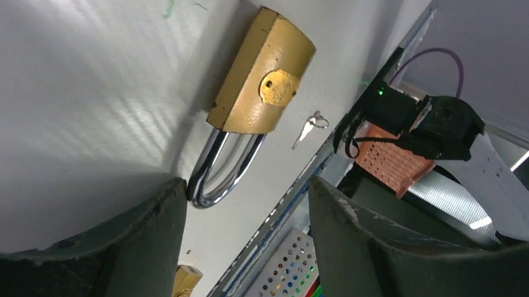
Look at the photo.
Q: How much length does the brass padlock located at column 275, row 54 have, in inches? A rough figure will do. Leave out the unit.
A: 4
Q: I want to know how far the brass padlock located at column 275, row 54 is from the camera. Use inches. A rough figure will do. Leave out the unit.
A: 5
